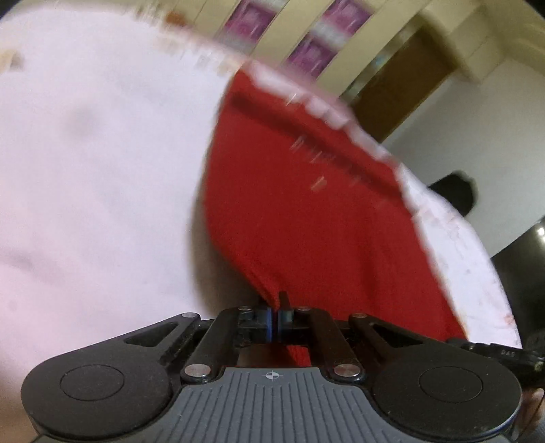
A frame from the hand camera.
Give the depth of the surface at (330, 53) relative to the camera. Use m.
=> about 2.105 m
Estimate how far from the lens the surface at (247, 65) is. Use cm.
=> about 44.2 cm
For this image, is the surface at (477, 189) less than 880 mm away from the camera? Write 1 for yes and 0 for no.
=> 0
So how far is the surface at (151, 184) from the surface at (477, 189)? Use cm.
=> about 296.6 cm
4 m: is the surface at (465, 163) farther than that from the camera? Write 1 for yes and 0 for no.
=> 0
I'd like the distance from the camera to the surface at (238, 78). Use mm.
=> about 362 mm
